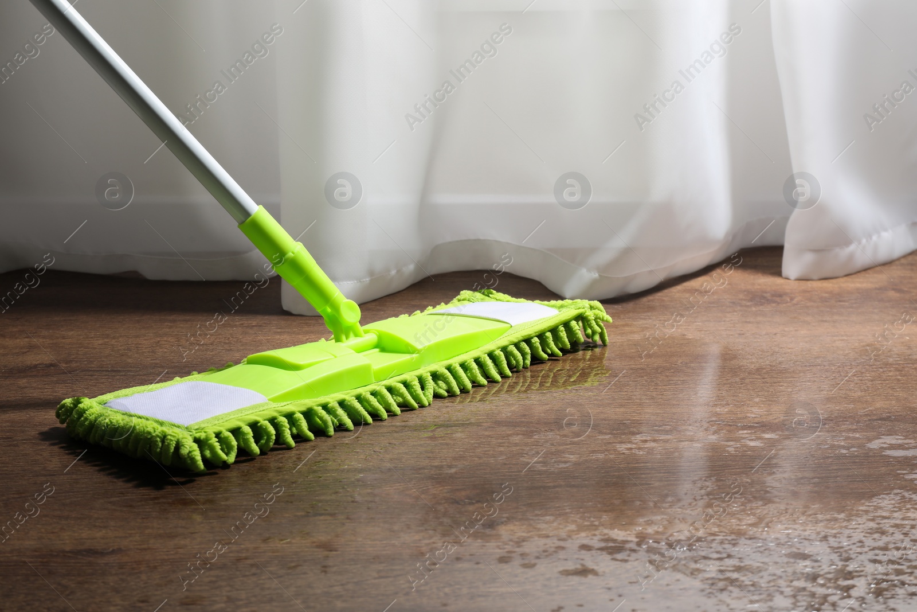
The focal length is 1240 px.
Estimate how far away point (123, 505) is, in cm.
78.0
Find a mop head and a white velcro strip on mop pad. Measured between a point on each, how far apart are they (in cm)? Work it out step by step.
Mop head: pixel (336, 381), depth ≈ 88.8 cm
White velcro strip on mop pad: pixel (188, 401), depth ≈ 84.1 cm
Offset in the image plane ≈ 9.6 cm
Depth offset = 88.8 - 84.1 = 4.7 cm
Straight-line distance = √(offset in the image plane² + depth offset²) = √(9.6² + 4.7²) = 10.7 cm
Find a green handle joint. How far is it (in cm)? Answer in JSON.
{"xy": [304, 275], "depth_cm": 94.8}
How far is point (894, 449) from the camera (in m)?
0.858
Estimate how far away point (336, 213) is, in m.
1.237
